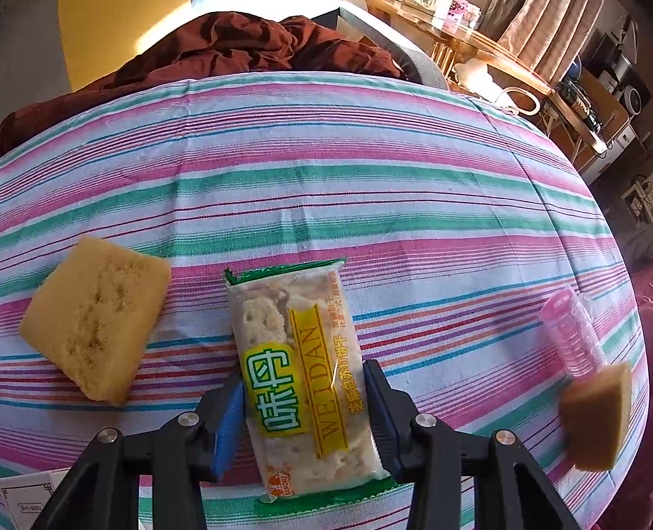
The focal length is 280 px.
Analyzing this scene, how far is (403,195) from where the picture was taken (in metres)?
0.183

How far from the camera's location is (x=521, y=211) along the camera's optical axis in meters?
0.208

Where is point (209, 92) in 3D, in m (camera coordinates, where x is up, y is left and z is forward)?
(0.162, 0.102, 0.207)

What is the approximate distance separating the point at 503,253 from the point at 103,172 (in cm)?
30.2

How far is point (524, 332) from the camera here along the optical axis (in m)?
0.154

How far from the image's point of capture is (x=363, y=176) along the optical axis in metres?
0.184

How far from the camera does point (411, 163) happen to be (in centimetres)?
20.1

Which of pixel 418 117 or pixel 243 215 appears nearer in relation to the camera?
pixel 243 215

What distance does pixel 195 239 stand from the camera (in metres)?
0.143

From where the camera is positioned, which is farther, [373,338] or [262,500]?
[373,338]

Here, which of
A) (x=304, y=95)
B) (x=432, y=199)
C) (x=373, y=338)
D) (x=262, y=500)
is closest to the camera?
(x=262, y=500)

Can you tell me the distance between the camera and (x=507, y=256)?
177mm

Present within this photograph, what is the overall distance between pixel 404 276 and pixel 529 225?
6.07 inches

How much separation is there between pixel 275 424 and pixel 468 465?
0.070 m

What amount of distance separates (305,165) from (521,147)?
0.293 meters

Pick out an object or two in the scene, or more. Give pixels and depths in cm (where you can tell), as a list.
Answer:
- striped cloth (358, 199): 17.4 cm
- white carton (28, 497)
- dark red blanket (220, 48)
- pink-capped clear bottle (574, 332)
- yellow sponge (92, 323): 8.5 cm

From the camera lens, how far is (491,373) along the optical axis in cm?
13.6

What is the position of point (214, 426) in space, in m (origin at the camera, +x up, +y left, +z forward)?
(-0.047, 0.033, 0.068)
